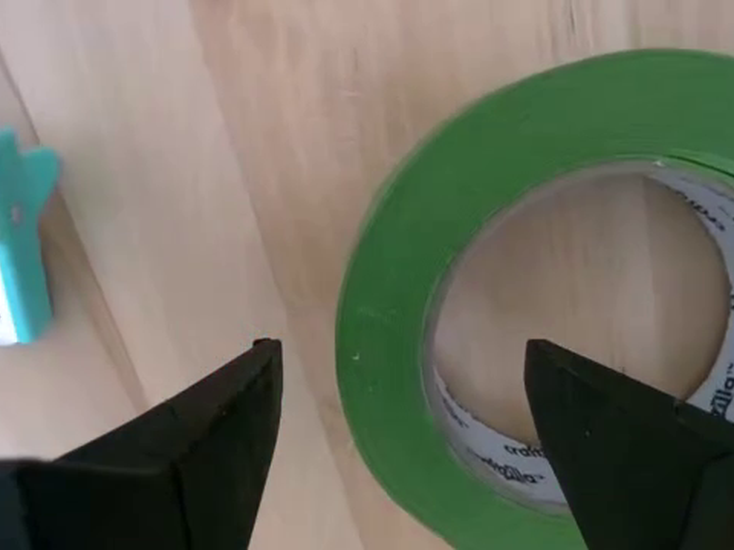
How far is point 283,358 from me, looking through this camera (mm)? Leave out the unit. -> 135
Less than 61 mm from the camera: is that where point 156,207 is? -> no
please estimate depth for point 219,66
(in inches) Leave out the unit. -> 4.6
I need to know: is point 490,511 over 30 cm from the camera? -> no
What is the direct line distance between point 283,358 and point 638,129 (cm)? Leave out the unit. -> 9.9
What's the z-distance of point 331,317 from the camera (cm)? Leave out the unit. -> 13.1
